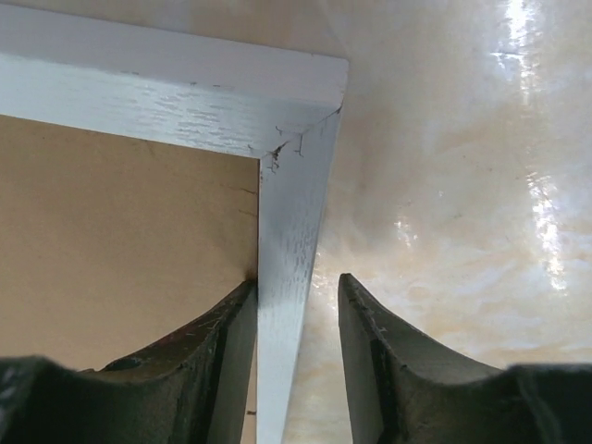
Operator: What's the depth to the surface at x=128, y=265?
Robot: approx. 16.0 centimeters
Operator: At what distance from the camera does the surface at x=194, y=215 appear?
Robot: approx. 13.7 centimeters
Operator: What's the depth to the surface at x=457, y=125?
Robot: approx. 10.8 centimeters
Operator: how far between the surface at x=281, y=57 and the surface at x=2, y=149
Robot: approx. 9.5 centimeters
Operator: What's the camera's distance to the surface at x=351, y=300?
Robot: approx. 11.2 centimeters
Operator: Is the surface at x=174, y=43 more in the foreground than the surface at x=2, y=149? Answer yes or no.
Robot: yes
Operator: Say the depth of the surface at x=281, y=57.
Robot: approx. 9.8 centimeters
